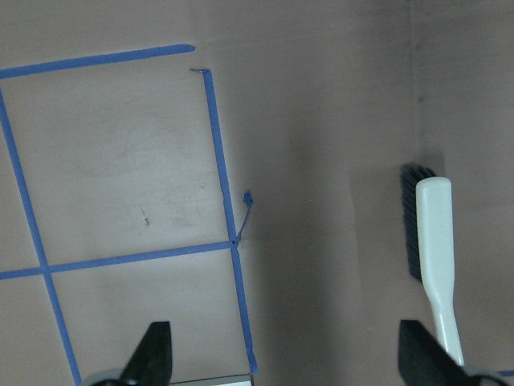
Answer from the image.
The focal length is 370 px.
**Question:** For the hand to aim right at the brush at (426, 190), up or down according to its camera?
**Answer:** up

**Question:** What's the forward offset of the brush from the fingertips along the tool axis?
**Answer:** 0.256 m

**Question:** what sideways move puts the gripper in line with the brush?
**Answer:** right: 0.169 m

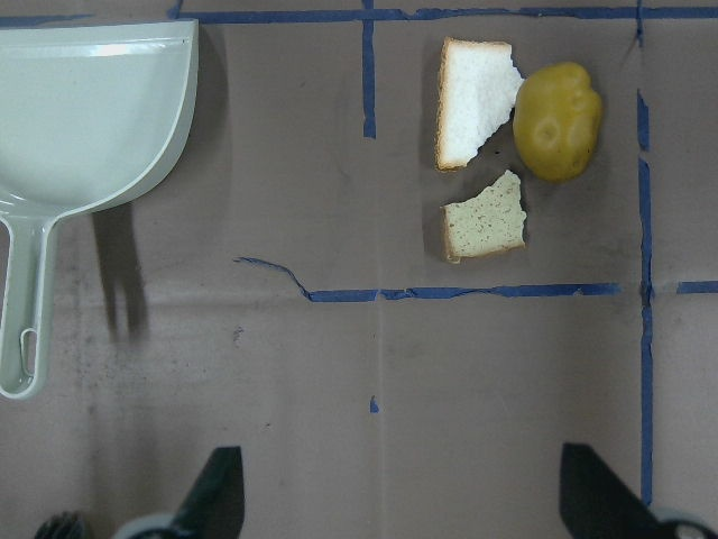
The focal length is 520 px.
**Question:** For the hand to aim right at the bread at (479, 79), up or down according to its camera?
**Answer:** up

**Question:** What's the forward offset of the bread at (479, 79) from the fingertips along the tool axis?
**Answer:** 0.291 m

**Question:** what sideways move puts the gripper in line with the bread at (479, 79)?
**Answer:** right: 0.084 m

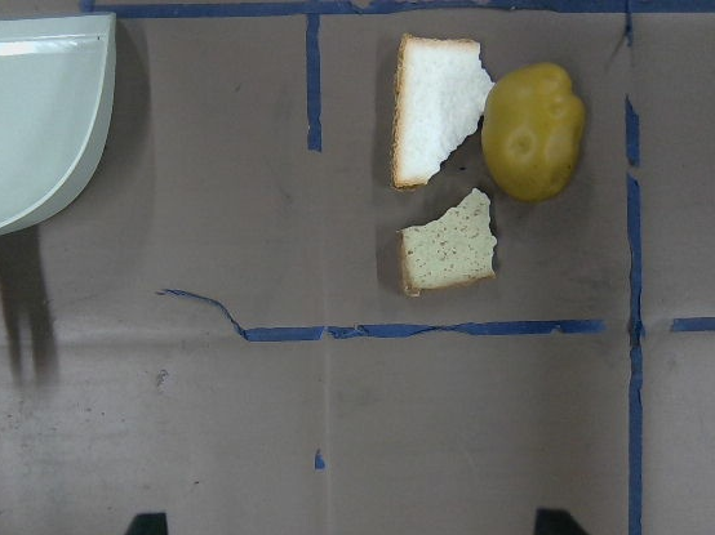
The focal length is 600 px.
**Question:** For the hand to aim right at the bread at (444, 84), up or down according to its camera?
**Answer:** up

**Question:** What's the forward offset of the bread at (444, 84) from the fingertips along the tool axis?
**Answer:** 0.287 m

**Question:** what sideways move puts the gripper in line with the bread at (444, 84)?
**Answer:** right: 0.086 m

